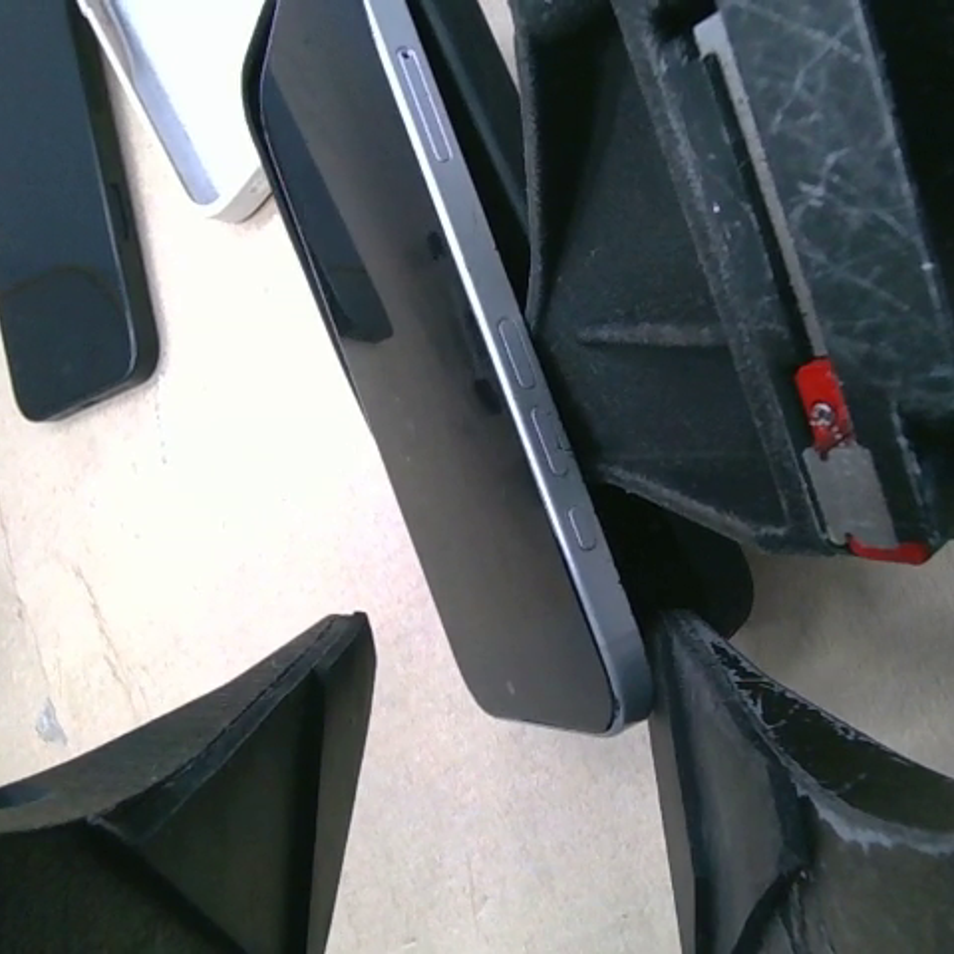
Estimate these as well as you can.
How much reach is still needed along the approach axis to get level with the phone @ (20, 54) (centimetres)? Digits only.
20.3

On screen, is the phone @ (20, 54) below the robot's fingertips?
no

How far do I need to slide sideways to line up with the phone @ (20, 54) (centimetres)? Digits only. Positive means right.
-16.4

